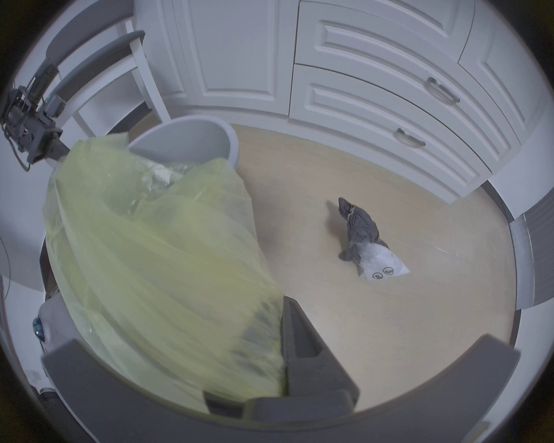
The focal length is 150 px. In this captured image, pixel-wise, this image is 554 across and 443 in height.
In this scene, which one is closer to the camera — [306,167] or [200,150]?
[200,150]

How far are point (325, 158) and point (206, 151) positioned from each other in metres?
0.394

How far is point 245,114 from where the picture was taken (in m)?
0.492

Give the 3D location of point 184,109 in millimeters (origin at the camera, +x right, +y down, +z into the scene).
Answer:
(-429, -524, 524)

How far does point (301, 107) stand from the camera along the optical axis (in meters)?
0.401

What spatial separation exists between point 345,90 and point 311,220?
381mm

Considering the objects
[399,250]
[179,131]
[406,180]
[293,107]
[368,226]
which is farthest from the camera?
[406,180]

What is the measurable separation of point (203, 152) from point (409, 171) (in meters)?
0.670

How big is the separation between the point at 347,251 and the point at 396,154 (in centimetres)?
39.6

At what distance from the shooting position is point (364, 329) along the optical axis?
27.4cm

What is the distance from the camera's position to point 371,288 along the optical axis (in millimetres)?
314

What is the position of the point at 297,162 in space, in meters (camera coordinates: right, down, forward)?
(0.068, -0.194, 0.468)

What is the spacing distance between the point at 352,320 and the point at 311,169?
0.439 m

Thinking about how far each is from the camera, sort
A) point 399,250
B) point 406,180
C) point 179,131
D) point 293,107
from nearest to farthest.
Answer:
point 179,131, point 399,250, point 293,107, point 406,180

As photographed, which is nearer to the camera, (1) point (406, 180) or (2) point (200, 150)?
(2) point (200, 150)

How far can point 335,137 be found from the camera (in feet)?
1.519

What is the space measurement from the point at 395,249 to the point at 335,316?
25.7 centimetres

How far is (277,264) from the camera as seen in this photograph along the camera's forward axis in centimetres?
33.6

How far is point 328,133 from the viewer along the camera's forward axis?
45.8 centimetres

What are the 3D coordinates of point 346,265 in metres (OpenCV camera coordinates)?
(0.172, 0.106, 0.339)

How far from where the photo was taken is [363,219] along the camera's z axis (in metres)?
0.289

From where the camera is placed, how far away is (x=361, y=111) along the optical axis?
34.0cm

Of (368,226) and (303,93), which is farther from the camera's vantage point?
(303,93)
